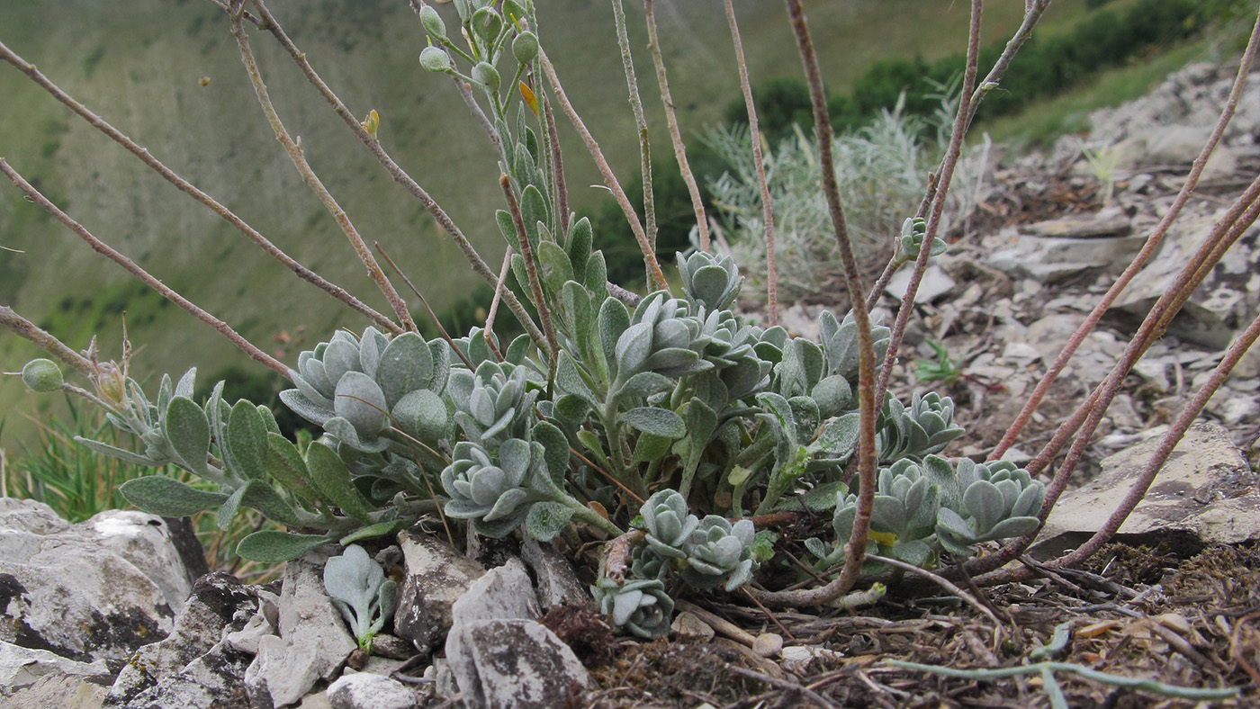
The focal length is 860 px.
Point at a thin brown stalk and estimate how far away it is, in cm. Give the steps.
Pixel: (315, 180)
Endpoints: (232, 16), (413, 331)
Size in pixels = sqrt((413 - 232)**2 + (331 - 16)**2) = 363 px
True size ~ 9.2 cm
Distance = focal length * true size / size in pixels = 860 * 9.2 / 363 = 21.8 cm
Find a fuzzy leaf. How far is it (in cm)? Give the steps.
Pixel: (169, 497)
Endpoints: (119, 489), (222, 503)
Size in pixels = sqrt((222 - 119)**2 + (503 - 489)**2) = 104 px
True size ~ 2.3 cm
Distance = focal length * true size / size in pixels = 860 * 2.3 / 104 = 19.0 cm
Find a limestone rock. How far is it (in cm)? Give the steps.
Pixel: (430, 588)
Endpoints: (419, 650), (438, 541)
Size in pixels = sqrt((438 - 419)**2 + (650 - 541)**2) = 111 px
True size ~ 2.3 cm
Distance = focal length * true size / size in pixels = 860 * 2.3 / 111 = 17.8 cm
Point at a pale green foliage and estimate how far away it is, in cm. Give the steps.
Pixel: (361, 592)
Endpoints: (346, 548), (371, 646)
Size in pixels = sqrt((371 - 346)**2 + (646 - 548)**2) = 101 px
True size ~ 2.2 cm
Distance = focal length * true size / size in pixels = 860 * 2.2 / 101 = 18.7 cm
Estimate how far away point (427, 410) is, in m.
0.181
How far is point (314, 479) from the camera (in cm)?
18.5
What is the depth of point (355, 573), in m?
0.189
